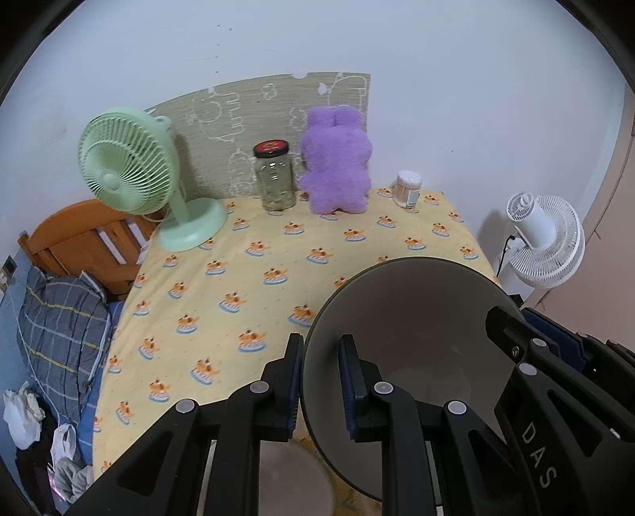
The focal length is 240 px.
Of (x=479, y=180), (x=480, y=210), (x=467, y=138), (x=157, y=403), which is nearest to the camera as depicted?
(x=157, y=403)

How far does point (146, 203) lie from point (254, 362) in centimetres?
31.1

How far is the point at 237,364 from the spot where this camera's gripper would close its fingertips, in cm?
21.7

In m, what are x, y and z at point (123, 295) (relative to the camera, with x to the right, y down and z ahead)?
(-0.826, 0.076, 0.779)

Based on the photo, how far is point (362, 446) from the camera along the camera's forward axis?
0.102m

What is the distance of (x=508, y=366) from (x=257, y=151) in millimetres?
475

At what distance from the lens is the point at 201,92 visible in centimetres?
34.8

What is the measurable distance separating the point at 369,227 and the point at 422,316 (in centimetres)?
34.9

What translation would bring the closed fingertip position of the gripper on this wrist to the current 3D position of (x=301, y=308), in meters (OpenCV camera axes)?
(-0.028, 0.011, 0.222)

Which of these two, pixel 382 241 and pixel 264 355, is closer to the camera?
pixel 264 355

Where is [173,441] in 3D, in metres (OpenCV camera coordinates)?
(-0.041, 0.046, 0.048)

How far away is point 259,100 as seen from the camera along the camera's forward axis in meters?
0.387

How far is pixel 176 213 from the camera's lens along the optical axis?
443 millimetres

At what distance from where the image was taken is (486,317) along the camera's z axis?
11.6cm

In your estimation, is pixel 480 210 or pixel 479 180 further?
pixel 480 210

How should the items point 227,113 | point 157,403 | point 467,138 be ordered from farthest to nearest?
point 467,138 > point 227,113 > point 157,403

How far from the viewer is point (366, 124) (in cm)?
44.3

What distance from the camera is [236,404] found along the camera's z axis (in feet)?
0.218

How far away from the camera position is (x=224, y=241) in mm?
451

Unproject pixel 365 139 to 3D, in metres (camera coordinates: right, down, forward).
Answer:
(0.088, -0.267, 0.412)

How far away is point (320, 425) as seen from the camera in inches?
3.44

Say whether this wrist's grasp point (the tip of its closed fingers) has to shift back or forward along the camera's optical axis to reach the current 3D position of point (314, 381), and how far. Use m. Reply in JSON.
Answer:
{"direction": "back", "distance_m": 0.031}

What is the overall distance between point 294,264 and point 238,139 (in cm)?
31.2

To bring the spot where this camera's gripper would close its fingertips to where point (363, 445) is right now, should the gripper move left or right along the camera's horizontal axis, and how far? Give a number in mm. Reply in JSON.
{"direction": "right", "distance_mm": 23}

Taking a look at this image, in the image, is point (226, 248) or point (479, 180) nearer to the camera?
point (226, 248)

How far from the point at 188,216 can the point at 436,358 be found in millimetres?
521

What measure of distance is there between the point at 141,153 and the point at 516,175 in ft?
2.962
